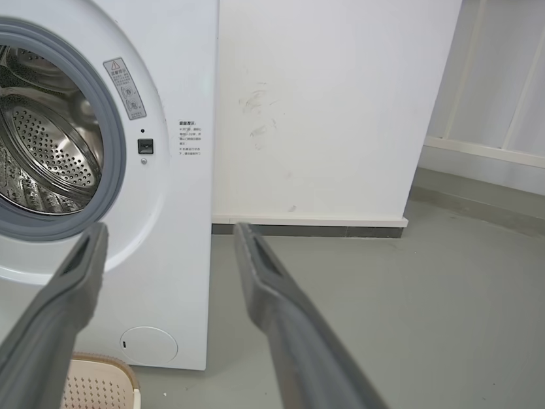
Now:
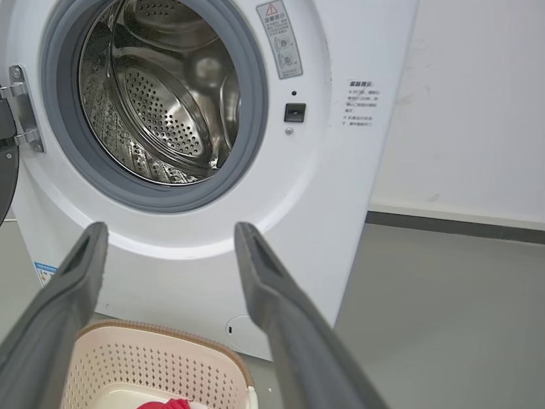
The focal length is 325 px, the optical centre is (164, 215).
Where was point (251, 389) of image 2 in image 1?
[136, 394]
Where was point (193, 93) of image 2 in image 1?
[79, 129]
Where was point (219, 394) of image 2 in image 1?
[116, 407]
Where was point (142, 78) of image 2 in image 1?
[30, 115]
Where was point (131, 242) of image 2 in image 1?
[21, 273]
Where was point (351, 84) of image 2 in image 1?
[180, 123]
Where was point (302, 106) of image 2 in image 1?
[150, 141]
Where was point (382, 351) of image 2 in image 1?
[259, 342]
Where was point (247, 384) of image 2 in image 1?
[134, 391]
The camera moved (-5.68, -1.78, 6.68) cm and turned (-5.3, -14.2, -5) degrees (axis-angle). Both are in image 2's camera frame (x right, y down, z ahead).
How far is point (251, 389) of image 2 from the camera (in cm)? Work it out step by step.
In image 1: (136, 394)
Lens distortion: small
Without the rotation = (136, 394) rotated by (5.3, 14.2, 5) degrees = (203, 358)
Shift in x = 203 - 251 = -48 px
Pixels from centre = 203 - 164 = 39 px
Depth = (focal length · move right - pixels from centre · move ahead) / shift = (325 · (-5.68) - 39 · 6.68) / (-48) = (-1846 - 260.52) / (-48) = -2106.52 / (-48) = 43.9 cm
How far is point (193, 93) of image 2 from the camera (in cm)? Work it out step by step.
In image 1: (79, 129)
Lens distortion: small
Without the rotation = (79, 129) rotated by (5.3, 14.2, 5) degrees = (169, 95)
Shift in x = 169 - 193 = -24 px
Pixels from centre = 169 - 164 = 5 px
Depth = (focal length · move right - pixels from centre · move ahead) / shift = (325 · (-5.68) - 5 · 6.68) / (-24) = (-1846 - 33.4) / (-24) = -1879.4 / (-24) = 78.3 cm
